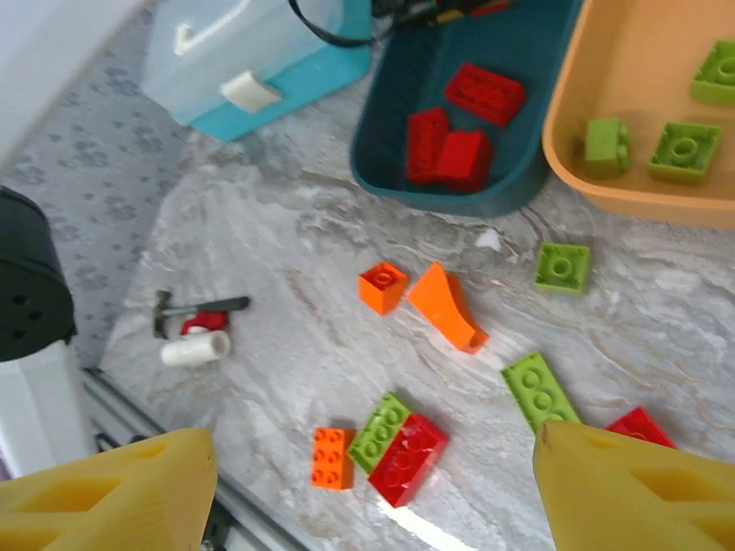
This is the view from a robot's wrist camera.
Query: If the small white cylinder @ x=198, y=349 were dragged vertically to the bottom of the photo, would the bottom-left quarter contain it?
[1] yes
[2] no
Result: 1
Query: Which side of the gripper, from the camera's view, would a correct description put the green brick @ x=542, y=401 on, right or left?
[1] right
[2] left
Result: 1
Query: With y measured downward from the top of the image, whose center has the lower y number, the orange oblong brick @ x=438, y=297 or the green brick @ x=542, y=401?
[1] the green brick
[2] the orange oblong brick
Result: 2
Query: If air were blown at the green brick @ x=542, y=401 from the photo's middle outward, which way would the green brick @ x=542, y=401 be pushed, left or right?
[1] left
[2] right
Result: 2
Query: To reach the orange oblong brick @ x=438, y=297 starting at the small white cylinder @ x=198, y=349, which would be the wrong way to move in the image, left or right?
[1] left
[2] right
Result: 1
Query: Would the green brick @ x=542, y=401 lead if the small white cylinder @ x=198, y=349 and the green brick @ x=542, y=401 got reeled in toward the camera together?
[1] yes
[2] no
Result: 1
